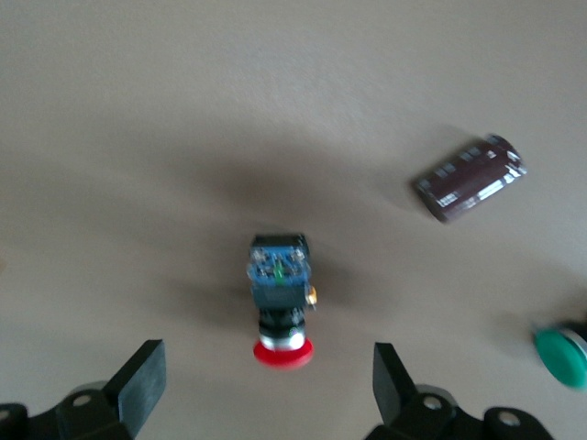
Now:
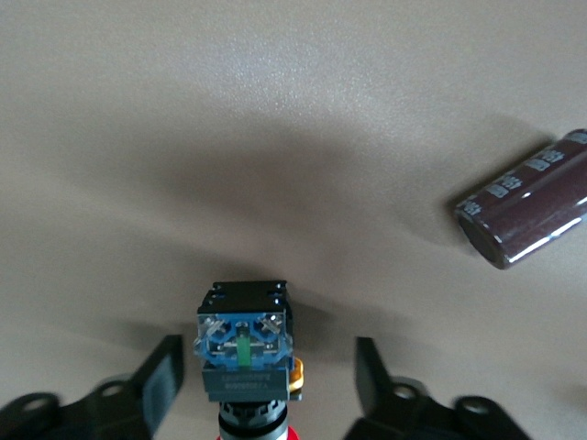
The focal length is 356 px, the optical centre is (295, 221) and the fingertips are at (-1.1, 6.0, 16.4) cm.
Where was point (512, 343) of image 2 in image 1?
[459, 280]
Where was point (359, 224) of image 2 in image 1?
[352, 196]
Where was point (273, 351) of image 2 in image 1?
[297, 273]
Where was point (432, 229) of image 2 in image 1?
[401, 198]
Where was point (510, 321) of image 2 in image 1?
[457, 264]
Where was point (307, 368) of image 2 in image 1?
[318, 300]
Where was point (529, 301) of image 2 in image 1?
[469, 249]
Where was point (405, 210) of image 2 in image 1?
[384, 186]
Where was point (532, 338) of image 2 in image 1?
[473, 277]
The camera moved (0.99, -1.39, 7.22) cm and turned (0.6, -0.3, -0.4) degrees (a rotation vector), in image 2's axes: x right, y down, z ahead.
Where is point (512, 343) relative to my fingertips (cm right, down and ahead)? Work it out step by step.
Match in image 1: (459, 280)
Lens distortion: small
With the camera's turn undone = (459, 280) rotated by (-0.6, 0.3, 0.4) degrees = (461, 285)
Parallax in y = 285 - 343 = -58 px
Pixels from centre = 285 - 221 = 64 px
Depth = (focal length × move down - pixels from centre × move ahead) / parallax = (356 × (-1.39) - 64 × 7.22) / (-58) = (-494.84 - 462.08) / (-58) = -956.92 / (-58) = 16.5 cm
Right of the camera = (x - centre x) × depth / focal length = (512 - 295) × 16.5 / 356 = 10.1 cm
Down from the camera = (y - centre y) × depth / focal length = (343 - 221) × 16.5 / 356 = 5.7 cm
Offset = (right, down, depth) - fingertips = (10.1, 5.7, 16.5) - (-1.1, 6.0, 16.4) = (11.2, -0.3, 0.1) cm
Between the fingers? no
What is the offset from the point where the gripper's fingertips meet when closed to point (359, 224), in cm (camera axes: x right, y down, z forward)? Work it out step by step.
Match in image 1: (352, 196)
Lens distortion: small
With the camera's turn undone = (352, 196) rotated by (-0.6, 0.3, 0.4) degrees = (354, 200)
Parallax in y = 200 - 224 = -24 px
Pixels from centre = 200 - 221 = -21 px
Depth = (focal length × move down - pixels from centre × move ahead) / parallax = (356 × (-1.39) - (-21) × 7.22) / (-24) = (-494.84 - (-151.62)) / (-24) = -343.22 / (-24) = 14.3 cm
Right of the camera = (x - centre x) × depth / focal length = (359 - 295) × 14.3 / 356 = 2.6 cm
Down from the camera = (y - centre y) × depth / focal length = (224 - 221) × 14.3 / 356 = 0.1 cm
Offset = (right, down, depth) - fingertips = (2.6, 0.1, 14.3) - (-1.1, 6.0, 16.4) = (3.7, -5.9, -2.1) cm
Between the fingers? no
